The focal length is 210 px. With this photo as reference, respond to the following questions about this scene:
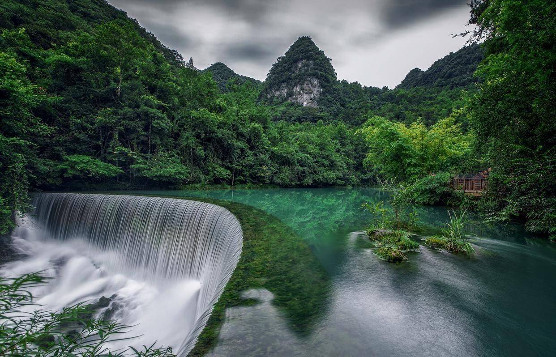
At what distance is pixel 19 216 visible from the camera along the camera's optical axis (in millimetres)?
7582

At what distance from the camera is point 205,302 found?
431 cm

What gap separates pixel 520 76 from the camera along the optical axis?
580 cm

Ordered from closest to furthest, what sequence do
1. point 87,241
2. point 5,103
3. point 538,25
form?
1. point 538,25
2. point 5,103
3. point 87,241

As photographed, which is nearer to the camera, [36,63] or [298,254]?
[298,254]

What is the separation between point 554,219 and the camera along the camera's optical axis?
589 centimetres

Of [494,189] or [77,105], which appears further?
[77,105]

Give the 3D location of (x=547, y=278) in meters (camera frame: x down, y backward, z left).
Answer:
(1.99, -4.25, -5.36)

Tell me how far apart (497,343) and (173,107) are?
2243cm

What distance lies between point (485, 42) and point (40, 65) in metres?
23.7

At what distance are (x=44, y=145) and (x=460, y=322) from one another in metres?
18.5

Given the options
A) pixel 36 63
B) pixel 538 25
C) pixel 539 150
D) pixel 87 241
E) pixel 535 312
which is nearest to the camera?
pixel 535 312

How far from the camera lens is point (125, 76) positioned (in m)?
15.7

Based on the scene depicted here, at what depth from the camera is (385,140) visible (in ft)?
49.2

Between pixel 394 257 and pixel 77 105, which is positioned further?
pixel 77 105

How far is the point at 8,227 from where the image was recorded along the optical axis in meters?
8.05

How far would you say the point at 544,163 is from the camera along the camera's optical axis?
17.0 feet

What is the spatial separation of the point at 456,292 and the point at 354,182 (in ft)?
125

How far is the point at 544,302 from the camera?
11.3 ft

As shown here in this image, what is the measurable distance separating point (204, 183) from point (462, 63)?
295 feet

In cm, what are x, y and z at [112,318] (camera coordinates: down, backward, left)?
(366, -559, 434)

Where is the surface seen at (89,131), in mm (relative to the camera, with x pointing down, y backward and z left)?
(-3083, -13953, 12319)

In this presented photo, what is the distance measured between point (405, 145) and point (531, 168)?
926cm
